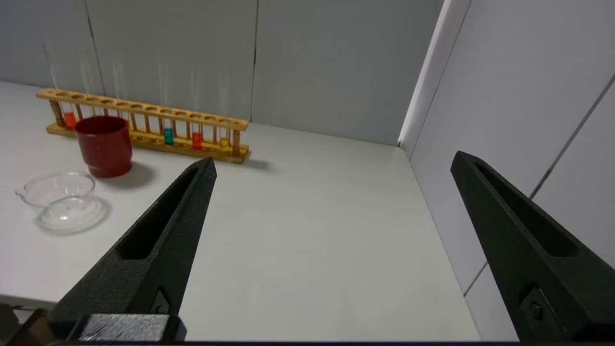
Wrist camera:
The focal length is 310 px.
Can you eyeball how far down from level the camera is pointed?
31 degrees.

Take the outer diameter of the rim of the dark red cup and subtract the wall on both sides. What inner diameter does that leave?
0.074 m.

